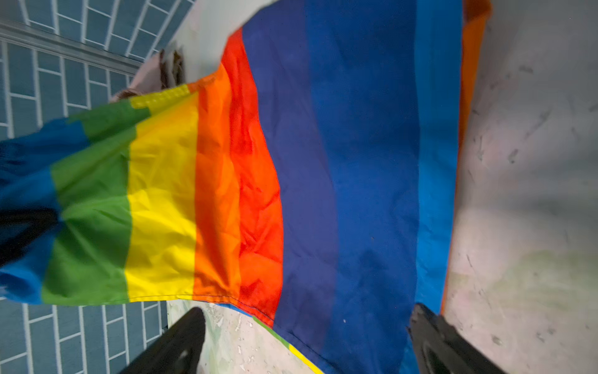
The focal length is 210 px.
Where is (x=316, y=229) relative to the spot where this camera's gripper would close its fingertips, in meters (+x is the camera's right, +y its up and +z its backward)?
(0.013, 0.019, -0.102)

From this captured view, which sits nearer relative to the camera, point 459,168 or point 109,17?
point 459,168

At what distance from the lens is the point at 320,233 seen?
0.194 metres

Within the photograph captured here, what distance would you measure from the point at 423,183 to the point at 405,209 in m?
0.021

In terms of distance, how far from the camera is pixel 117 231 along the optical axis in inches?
9.29

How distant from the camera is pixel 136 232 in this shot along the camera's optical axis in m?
0.243

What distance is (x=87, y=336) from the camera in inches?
20.64

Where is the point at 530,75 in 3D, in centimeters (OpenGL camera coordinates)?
(11.9, 5.9, -11.1)

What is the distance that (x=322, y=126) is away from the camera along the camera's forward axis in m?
0.174

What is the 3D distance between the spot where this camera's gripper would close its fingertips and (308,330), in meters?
0.145

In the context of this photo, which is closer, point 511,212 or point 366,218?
point 511,212

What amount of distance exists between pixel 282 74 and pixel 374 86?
0.087 metres

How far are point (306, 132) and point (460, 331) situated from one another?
174 millimetres

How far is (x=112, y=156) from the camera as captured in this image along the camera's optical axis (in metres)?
0.230

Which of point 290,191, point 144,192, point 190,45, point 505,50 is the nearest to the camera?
point 505,50

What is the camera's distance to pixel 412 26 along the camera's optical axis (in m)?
0.132

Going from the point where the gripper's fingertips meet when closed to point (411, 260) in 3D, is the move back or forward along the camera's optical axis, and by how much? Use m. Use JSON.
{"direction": "forward", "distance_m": 0.056}

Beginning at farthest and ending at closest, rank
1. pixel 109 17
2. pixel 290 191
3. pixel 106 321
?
pixel 106 321, pixel 109 17, pixel 290 191

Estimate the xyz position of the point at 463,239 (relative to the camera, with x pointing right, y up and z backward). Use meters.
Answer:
(0.101, -0.027, -0.133)

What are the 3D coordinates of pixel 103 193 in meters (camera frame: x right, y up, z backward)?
(-0.216, 0.001, -0.227)

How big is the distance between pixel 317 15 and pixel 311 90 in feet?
0.162

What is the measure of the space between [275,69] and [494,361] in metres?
0.255

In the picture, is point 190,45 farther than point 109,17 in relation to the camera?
No

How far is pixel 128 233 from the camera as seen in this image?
0.240 m

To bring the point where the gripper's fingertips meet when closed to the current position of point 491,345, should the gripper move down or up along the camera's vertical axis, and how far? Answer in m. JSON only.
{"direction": "down", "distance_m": 0.035}

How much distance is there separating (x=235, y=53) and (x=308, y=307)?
262 mm

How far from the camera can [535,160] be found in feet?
0.364
